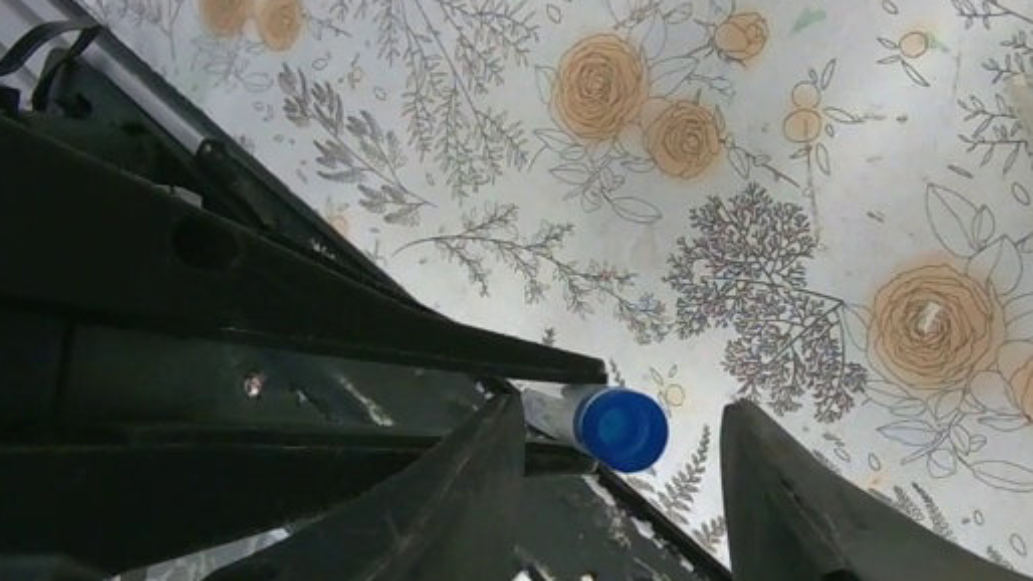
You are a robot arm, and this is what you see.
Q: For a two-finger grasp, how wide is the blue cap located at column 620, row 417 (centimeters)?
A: Something like 1.5 centimeters.
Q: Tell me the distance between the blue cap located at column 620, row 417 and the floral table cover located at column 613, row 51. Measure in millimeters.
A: 214 millimeters
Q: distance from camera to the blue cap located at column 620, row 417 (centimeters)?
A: Around 13.6 centimeters.
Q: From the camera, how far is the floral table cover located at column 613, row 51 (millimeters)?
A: 320 millimeters, roughly.
